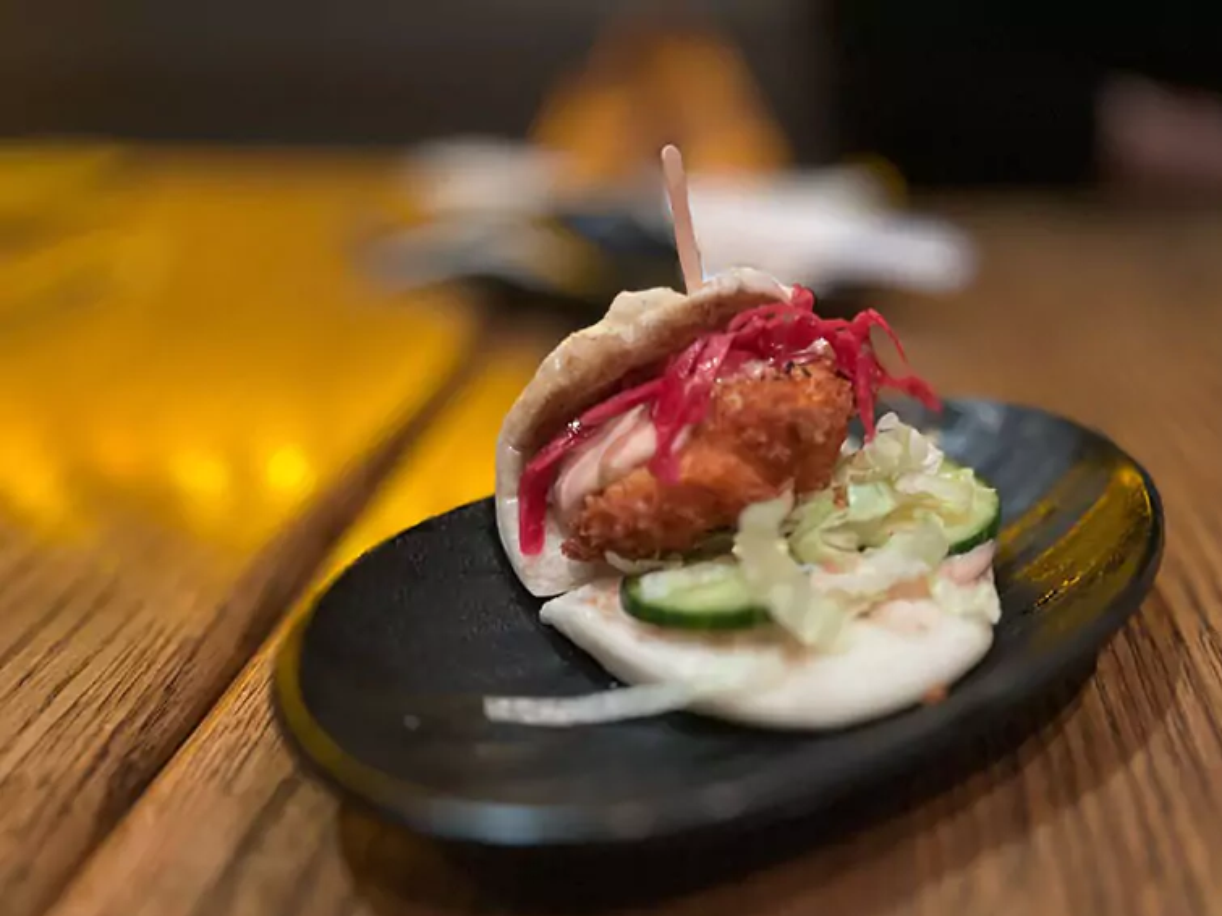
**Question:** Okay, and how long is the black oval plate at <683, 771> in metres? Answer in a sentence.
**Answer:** End to end, the black oval plate at <683, 771> spans about 0.182 meters.

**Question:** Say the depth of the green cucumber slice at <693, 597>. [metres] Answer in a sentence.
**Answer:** Along the camera's viewing axis, the green cucumber slice at <693, 597> is 0.412 meters out.

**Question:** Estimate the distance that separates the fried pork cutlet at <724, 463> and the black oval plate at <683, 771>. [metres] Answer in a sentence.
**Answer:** Measured in 3D, the distance from the fried pork cutlet at <724, 463> to the black oval plate at <683, 771> is 0.077 meters.

